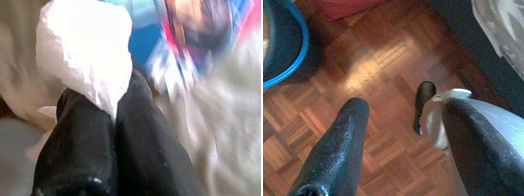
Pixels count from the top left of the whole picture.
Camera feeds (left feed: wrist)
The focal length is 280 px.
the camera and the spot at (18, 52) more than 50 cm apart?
no
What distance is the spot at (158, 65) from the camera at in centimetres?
18.9
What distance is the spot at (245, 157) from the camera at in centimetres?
22.4
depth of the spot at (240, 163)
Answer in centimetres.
22.5
